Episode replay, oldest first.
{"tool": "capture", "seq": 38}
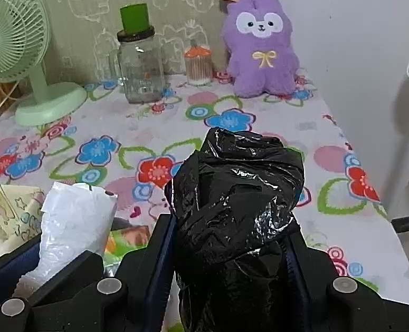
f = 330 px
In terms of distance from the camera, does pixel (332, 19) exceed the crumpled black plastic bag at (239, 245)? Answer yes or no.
yes
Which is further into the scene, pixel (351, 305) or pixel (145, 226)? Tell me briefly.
Pixel (145, 226) is the more distant one.
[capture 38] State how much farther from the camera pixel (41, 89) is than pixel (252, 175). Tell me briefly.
About 51.2 centimeters further away.
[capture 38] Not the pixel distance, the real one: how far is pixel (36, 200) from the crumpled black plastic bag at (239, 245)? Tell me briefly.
Somewhere around 25.2 centimeters.
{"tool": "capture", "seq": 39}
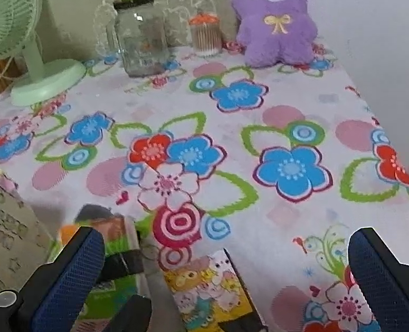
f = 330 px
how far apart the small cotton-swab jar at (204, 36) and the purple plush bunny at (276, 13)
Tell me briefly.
Just about 14.3 centimeters.
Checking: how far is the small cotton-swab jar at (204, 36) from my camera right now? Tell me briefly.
56.3 centimeters, roughly.
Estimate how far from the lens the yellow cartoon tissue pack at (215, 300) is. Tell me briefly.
20.9 centimeters or so.
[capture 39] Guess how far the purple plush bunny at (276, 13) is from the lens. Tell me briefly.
48.0 centimeters, roughly.
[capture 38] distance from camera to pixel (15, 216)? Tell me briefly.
About 30.7 centimeters from the camera.
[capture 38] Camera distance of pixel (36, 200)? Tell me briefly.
About 27.7 centimeters from the camera.
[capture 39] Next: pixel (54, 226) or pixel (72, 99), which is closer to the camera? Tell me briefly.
Pixel (54, 226) sits closer.
